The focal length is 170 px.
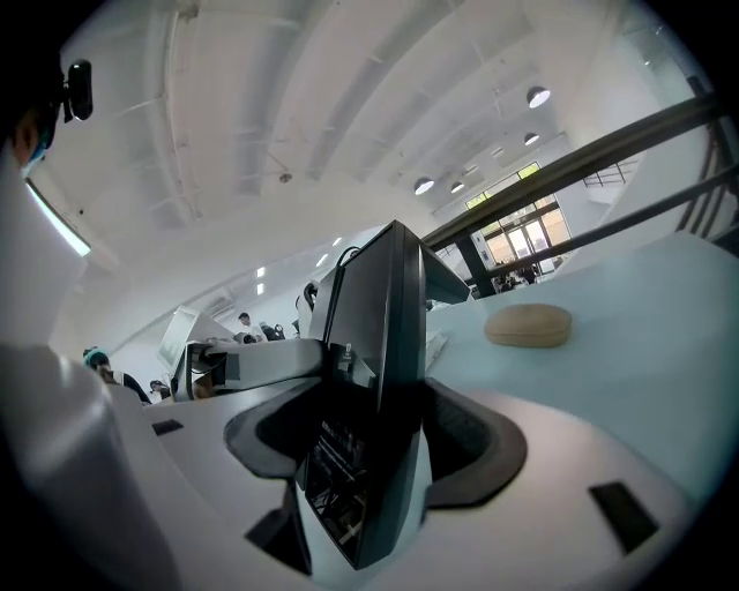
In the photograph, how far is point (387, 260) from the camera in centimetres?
9.9

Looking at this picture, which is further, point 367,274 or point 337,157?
point 337,157

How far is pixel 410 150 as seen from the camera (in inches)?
143.05

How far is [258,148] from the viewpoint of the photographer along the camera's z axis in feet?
6.36

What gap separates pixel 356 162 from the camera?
11.620 ft

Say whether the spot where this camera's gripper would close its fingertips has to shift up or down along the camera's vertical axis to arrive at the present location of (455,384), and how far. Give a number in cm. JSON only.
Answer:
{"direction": "down", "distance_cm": 11.2}

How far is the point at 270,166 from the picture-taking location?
239.8 cm

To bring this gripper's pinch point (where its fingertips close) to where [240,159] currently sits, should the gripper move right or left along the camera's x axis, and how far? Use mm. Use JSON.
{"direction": "left", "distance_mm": 2030}

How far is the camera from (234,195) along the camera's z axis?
2442mm

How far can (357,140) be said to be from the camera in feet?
9.64

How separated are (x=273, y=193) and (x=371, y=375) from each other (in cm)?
408.2

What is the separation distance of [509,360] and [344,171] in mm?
4728

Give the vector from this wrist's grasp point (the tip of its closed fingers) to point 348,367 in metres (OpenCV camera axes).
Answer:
(-0.006, -0.011, -0.011)

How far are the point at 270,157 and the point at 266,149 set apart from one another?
0.19 metres

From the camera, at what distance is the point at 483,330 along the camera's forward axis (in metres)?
0.37

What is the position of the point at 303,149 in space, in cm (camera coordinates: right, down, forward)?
(-123.9, -262.3, 250.4)

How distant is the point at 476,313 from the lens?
46.7cm

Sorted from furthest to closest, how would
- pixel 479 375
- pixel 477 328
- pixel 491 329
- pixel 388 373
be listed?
pixel 477 328
pixel 491 329
pixel 479 375
pixel 388 373

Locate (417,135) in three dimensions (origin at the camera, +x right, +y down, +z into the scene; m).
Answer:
(1.076, -3.734, 3.197)

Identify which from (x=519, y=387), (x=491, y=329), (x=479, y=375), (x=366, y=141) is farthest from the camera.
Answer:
(x=366, y=141)

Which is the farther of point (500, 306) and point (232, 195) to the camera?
point (232, 195)

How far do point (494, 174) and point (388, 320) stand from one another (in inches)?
277.16

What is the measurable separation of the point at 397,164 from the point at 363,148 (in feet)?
3.98

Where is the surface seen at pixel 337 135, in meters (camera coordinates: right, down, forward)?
(-0.655, -3.071, 2.657)

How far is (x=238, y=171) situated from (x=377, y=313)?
140.73 inches

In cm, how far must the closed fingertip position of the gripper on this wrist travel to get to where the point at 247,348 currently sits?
8.3

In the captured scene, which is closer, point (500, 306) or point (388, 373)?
point (388, 373)
